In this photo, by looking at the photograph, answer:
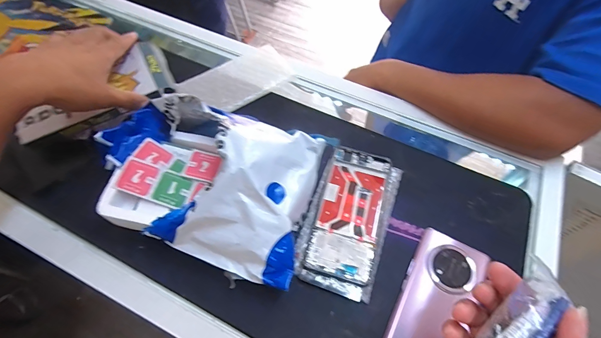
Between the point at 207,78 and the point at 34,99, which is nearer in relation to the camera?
the point at 34,99

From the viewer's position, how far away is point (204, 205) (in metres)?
0.308

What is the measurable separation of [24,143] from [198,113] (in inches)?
8.89

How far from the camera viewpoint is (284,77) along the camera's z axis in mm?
484

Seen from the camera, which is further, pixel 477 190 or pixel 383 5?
pixel 383 5

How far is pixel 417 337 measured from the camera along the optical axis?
321 mm

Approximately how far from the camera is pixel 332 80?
0.501 meters

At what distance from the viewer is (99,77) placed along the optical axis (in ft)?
1.175

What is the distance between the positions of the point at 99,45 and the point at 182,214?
0.779 ft

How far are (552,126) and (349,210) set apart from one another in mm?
270

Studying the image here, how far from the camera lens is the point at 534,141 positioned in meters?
0.411

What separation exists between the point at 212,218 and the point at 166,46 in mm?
605

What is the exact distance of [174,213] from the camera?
32.1 centimetres

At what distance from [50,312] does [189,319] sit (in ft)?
4.246

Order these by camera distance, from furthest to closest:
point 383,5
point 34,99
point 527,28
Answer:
point 383,5 > point 527,28 > point 34,99

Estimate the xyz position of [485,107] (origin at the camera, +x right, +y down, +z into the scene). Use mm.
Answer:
(245, -82, 424)

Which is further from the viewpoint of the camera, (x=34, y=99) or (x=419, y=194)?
(x=419, y=194)

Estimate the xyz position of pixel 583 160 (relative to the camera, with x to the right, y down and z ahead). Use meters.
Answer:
(1.150, -0.036, 1.301)

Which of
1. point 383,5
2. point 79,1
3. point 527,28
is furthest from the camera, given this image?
point 383,5

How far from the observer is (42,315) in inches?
47.46

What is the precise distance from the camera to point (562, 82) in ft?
1.272

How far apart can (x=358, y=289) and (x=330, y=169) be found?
0.145 m

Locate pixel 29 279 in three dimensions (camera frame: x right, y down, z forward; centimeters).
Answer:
(-104.8, 42.6, 123.7)
